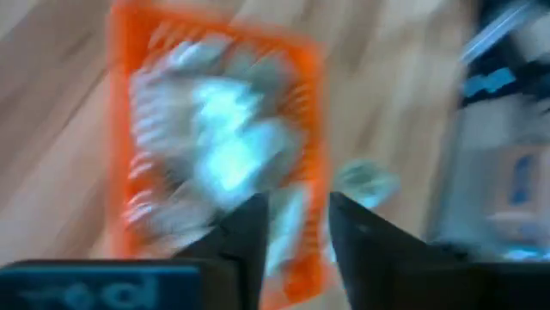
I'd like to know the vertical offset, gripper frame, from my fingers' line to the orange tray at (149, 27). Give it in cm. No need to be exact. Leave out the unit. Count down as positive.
-7
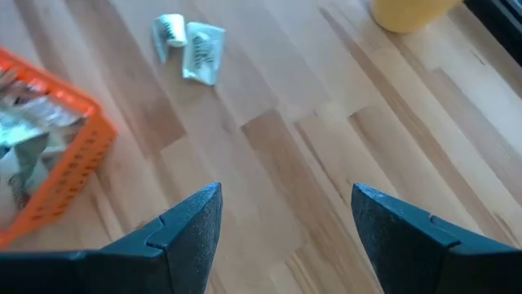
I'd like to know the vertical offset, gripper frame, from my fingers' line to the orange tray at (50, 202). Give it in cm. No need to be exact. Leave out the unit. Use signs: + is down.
5
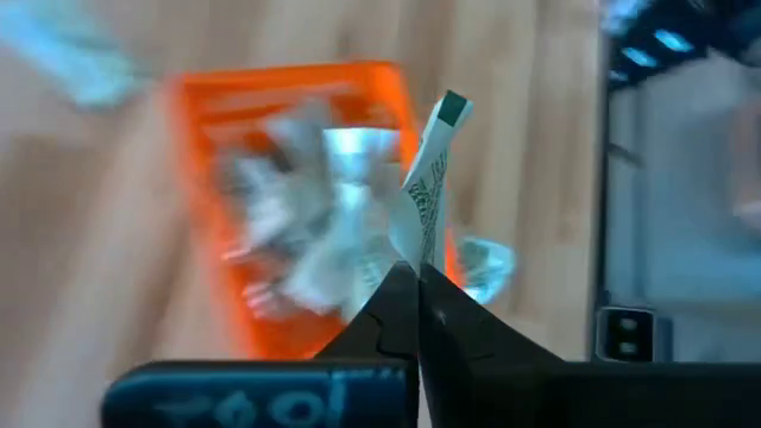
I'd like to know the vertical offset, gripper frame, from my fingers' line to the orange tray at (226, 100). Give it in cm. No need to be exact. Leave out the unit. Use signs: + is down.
-5
